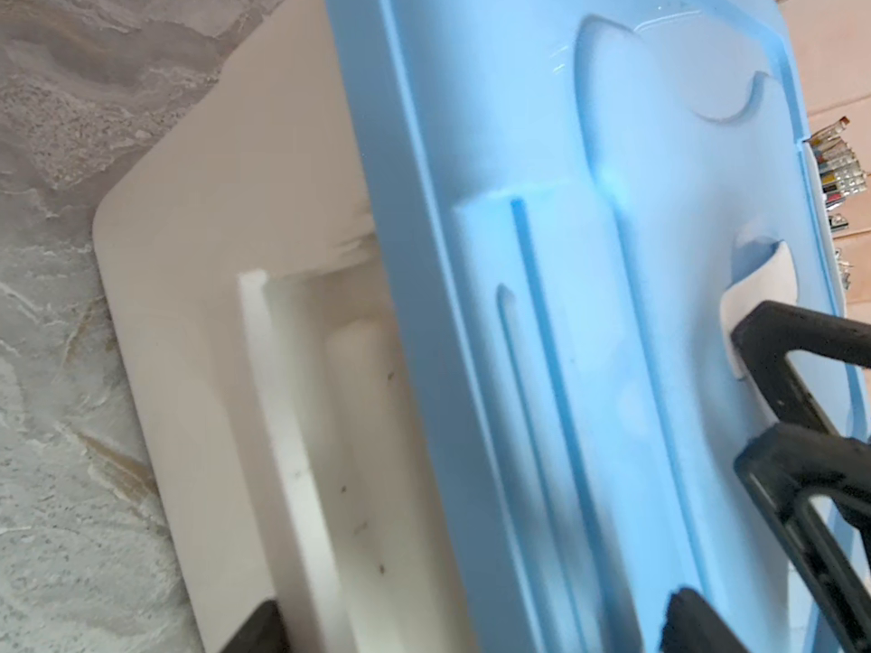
Question: Determine if the lid is positioned left of the end effector.
[a] No [b] Yes
Answer: a

Question: Looking at the wrist camera feed, what's the up/down separation between the lid and the gripper's pointing line?
[a] up 6.9 cm [b] down 6.9 cm
Answer: a

Question: What distance along the pointing axis separates the jaws from the lid?
[a] 5.8 cm [b] 3.2 cm
Answer: a

